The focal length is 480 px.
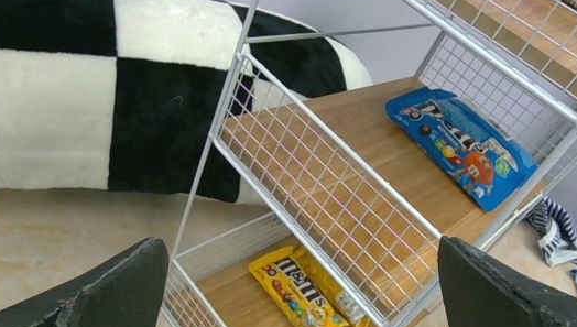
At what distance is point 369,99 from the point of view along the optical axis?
18.71 inches

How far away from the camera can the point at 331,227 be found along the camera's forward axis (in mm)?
312

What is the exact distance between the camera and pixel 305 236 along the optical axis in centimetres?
32.9

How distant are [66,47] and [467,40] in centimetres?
41.2

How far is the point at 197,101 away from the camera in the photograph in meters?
0.527

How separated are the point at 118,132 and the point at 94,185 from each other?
65 millimetres

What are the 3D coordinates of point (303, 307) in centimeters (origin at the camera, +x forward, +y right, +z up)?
(53.0, 1.7, -16.3)

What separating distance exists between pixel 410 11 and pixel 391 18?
35 millimetres

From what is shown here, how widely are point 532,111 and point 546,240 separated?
1.160ft

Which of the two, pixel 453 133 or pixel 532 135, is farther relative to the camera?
pixel 532 135

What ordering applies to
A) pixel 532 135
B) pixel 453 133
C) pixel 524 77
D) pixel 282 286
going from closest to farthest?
pixel 524 77
pixel 453 133
pixel 282 286
pixel 532 135

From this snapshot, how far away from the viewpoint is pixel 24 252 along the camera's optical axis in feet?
1.646

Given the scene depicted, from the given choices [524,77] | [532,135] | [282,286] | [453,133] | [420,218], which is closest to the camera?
[524,77]

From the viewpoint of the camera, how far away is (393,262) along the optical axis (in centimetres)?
32.1

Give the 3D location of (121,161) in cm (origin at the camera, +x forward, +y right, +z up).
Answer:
(51.0, -17.7, 0.2)

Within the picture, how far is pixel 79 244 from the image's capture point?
1.744 ft

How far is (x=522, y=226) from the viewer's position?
0.898 meters

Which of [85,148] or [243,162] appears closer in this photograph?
[243,162]

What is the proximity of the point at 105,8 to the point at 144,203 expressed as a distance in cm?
23.4

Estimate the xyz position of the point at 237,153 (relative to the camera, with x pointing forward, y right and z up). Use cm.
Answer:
(36.7, -3.9, 0.7)

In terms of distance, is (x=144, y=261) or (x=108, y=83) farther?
(x=108, y=83)

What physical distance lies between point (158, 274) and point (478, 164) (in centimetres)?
35.2

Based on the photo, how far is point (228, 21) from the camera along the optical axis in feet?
1.997
